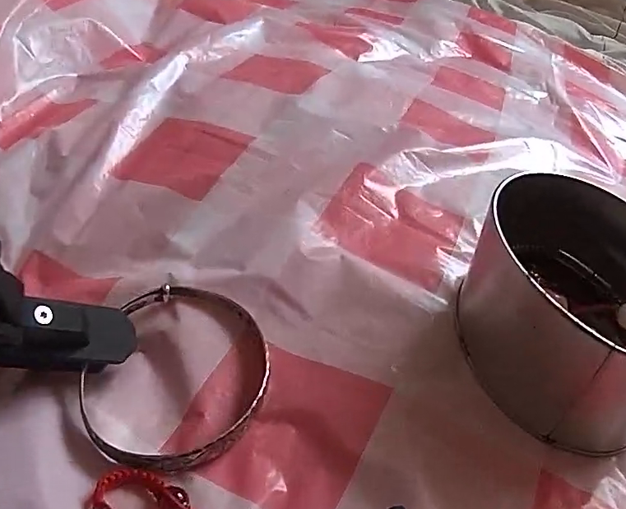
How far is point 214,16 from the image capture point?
0.401 meters

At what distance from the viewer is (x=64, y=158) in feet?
0.789

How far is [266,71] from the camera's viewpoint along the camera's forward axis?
32.0cm

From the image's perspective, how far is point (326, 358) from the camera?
168 millimetres

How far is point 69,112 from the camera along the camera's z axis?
0.278 metres

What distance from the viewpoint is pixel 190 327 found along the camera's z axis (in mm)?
175

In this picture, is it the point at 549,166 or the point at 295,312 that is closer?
the point at 295,312

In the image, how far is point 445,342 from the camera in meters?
0.180

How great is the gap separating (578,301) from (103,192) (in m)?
0.217

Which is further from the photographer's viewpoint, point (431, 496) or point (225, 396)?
point (225, 396)

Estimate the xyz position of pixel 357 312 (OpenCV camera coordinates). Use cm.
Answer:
(1.6, 2.0, 18.4)

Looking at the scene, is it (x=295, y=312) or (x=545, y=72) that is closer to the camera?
(x=295, y=312)

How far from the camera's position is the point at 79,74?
32.1 cm

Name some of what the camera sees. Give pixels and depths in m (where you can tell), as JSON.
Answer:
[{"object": "silver bangle", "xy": [248, 396]}, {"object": "red-and-white checked plastic sheet", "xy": [264, 102], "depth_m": 0.287}, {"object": "round metal tin", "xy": [585, 356], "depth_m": 0.132}]

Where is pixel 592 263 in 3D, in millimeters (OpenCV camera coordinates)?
(122, -4, 197)

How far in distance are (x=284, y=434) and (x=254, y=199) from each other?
0.113 meters

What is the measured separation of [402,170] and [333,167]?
0.035 m

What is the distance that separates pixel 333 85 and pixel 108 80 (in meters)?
0.146
